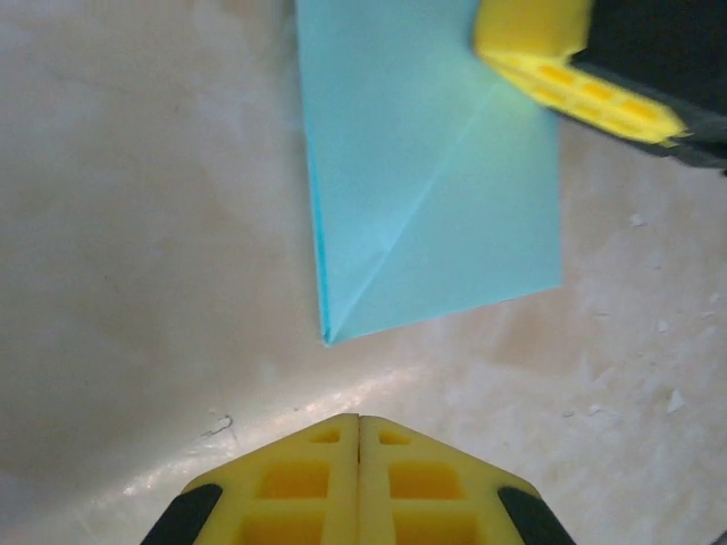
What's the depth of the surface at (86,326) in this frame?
9.7 cm
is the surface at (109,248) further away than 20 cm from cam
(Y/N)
N
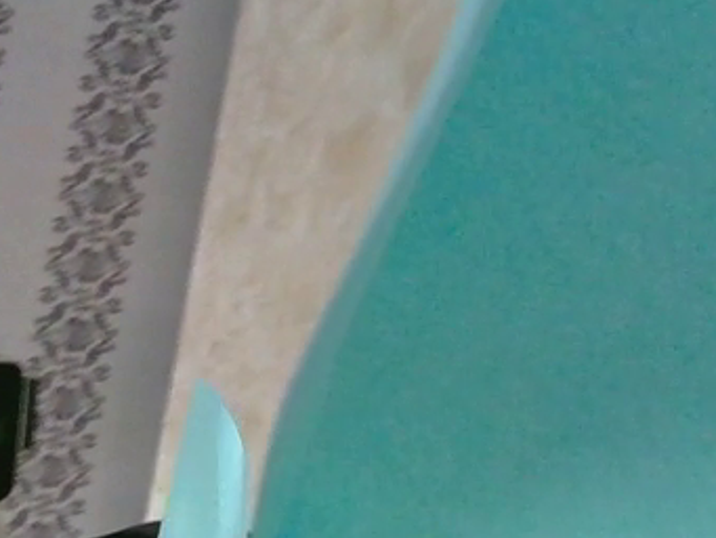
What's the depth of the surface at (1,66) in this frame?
63.9 cm
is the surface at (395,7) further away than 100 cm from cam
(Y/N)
N
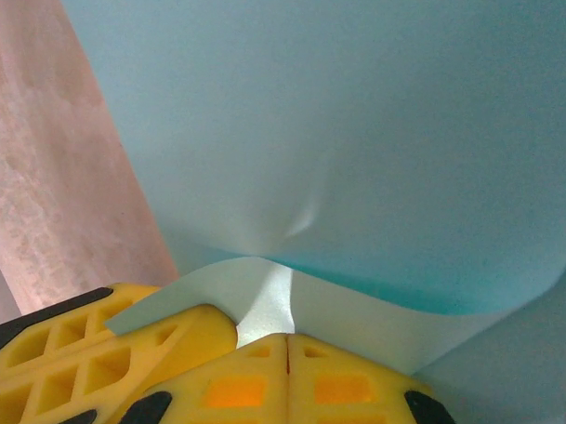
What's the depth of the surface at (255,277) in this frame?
9.0 cm
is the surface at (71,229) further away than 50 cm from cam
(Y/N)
N
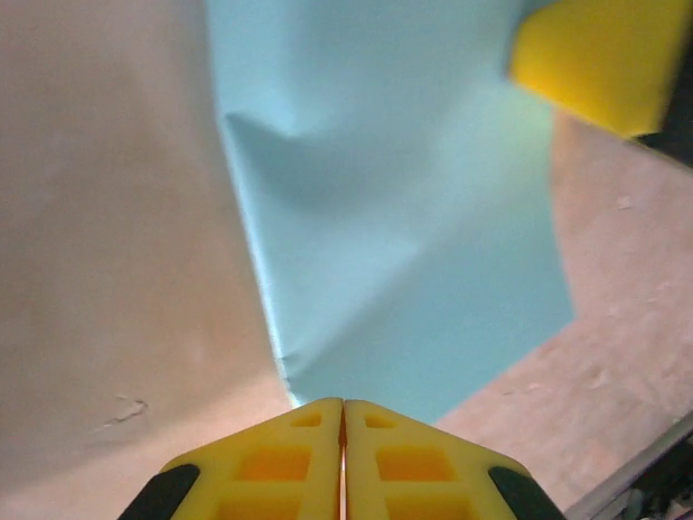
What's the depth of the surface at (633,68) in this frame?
8.5 cm
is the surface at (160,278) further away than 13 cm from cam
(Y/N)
N
